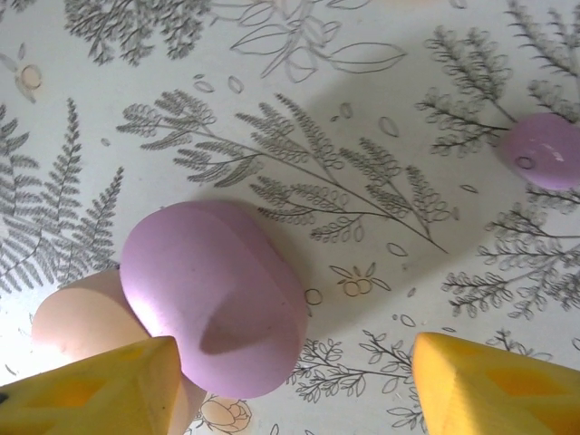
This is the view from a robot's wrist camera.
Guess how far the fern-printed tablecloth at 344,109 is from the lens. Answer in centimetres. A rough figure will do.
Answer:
10 centimetres
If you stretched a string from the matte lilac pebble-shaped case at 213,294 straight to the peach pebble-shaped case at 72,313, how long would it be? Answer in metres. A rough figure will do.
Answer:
0.05 metres
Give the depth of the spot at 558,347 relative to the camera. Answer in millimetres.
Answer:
106 millimetres
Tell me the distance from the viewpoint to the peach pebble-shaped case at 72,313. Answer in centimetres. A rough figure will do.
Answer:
11 centimetres
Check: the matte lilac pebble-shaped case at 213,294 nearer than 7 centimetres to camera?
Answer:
nope
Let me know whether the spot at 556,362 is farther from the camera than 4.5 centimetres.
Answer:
yep
